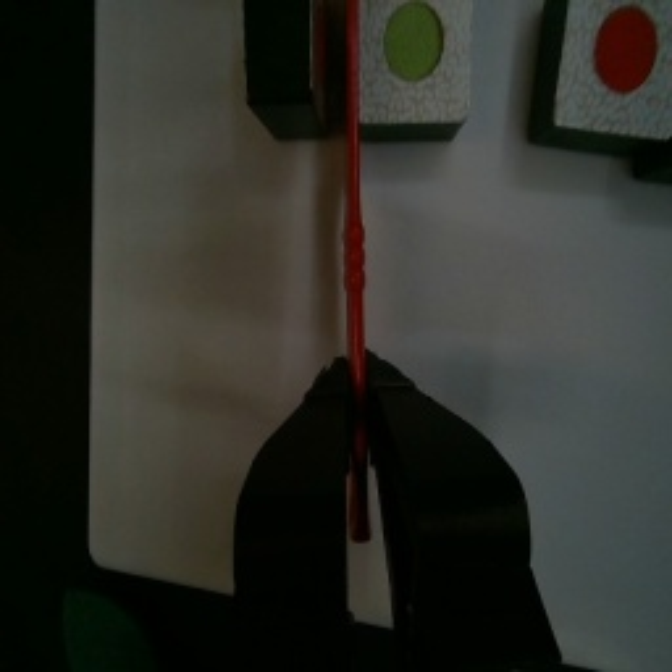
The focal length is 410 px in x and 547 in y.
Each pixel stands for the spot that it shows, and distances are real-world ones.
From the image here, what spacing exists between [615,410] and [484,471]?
109 mm

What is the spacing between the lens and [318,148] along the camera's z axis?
0.155 metres

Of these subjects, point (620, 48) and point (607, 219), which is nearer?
point (620, 48)

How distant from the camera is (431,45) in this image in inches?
4.93

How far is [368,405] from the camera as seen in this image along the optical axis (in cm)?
11.6

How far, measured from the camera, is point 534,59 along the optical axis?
145mm

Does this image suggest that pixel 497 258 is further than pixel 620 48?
Yes

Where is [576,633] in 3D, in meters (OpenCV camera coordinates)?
(0.096, 0.090, 0.164)

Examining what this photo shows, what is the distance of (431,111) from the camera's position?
12.7 centimetres

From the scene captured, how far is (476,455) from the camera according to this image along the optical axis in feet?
0.266

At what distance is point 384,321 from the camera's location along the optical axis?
159mm

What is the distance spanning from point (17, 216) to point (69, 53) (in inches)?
2.18

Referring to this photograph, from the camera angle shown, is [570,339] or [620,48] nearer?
[620,48]

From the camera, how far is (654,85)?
0.123m

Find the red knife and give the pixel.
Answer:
[350,211]

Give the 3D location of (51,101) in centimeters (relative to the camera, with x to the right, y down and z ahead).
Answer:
(-11.6, -7.2, 16.5)

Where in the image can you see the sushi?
(408, 48)

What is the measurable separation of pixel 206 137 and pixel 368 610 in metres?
0.159

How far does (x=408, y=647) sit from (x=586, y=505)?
10.2cm
